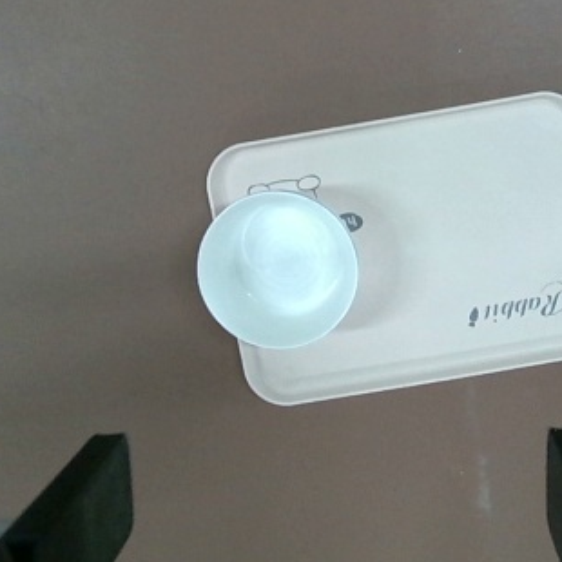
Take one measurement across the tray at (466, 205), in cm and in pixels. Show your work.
Real span ≈ 21.8 cm
Edges: (390, 120), (434, 379)
Span in the image = sqrt((434 - 390)^2 + (379 - 120)^2) = 263 px
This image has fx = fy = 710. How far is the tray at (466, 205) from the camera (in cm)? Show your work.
Distance from the camera = focal length * real span / span in the image = 710 * 21.8 / 263 = 58.9 cm
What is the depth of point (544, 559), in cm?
60.4
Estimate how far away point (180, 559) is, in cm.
60.6
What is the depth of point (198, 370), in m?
0.588
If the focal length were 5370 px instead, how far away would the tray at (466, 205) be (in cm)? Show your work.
Distance from the camera = focal length * real span / span in the image = 5370 * 21.8 / 263 = 445.1 cm
